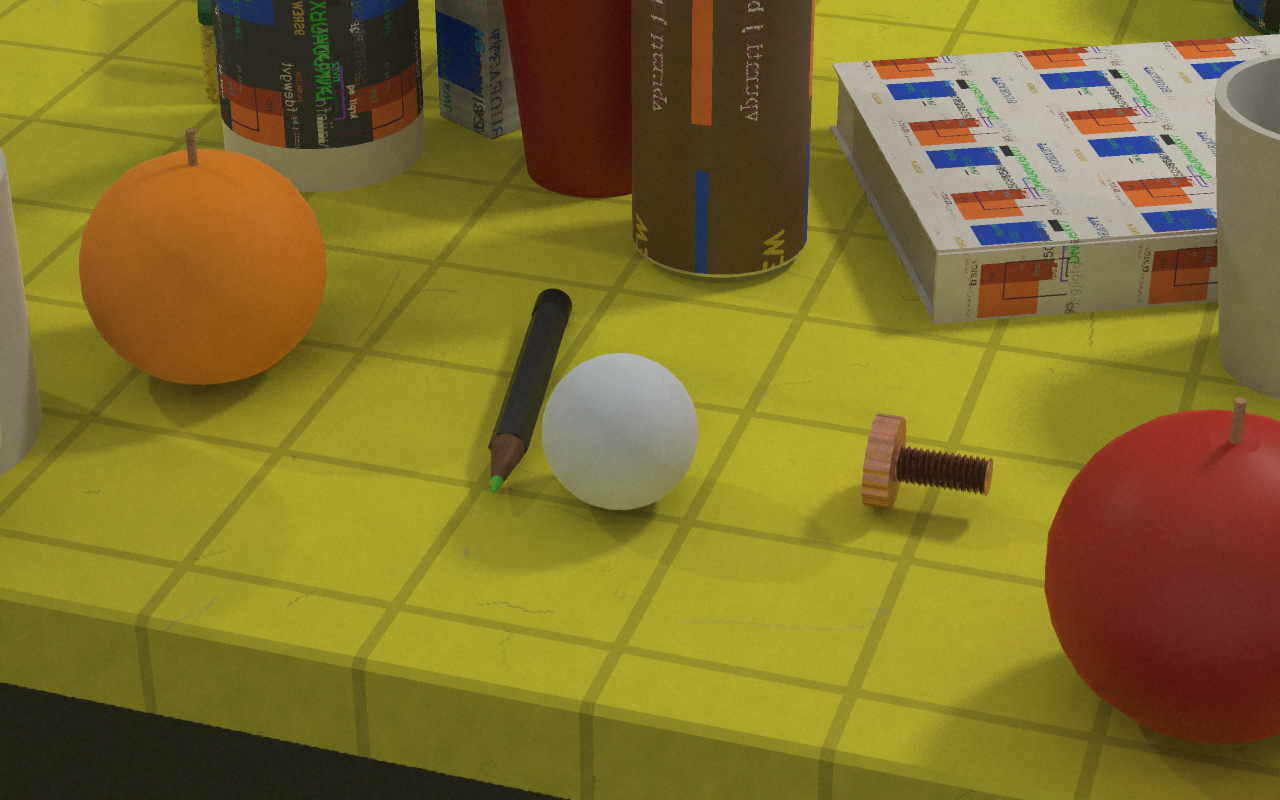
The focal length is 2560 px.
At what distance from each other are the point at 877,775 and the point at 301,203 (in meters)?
0.237

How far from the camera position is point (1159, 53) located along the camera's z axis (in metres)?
0.850

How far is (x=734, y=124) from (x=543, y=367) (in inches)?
3.65

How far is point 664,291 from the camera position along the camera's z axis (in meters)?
0.757

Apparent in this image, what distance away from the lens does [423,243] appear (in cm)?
78.4

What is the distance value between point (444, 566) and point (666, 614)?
0.059 metres

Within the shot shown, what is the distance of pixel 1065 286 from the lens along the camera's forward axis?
2.426ft

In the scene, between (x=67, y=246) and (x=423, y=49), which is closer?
(x=67, y=246)

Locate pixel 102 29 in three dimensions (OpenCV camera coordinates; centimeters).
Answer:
(-19.6, -13.5, 93.1)

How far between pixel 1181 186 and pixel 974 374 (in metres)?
0.101

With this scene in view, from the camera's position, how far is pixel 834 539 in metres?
0.643

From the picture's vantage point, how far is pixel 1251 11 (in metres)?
0.921

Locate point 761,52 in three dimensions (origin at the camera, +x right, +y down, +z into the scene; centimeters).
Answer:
(3.4, -9.8, 72.1)

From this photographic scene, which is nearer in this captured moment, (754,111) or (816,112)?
(754,111)

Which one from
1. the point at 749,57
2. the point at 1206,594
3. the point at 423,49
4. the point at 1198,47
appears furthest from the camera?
the point at 423,49

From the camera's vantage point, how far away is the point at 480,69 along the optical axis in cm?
83.8

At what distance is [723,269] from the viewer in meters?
0.754

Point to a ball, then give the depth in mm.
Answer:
(619,431), 630 mm
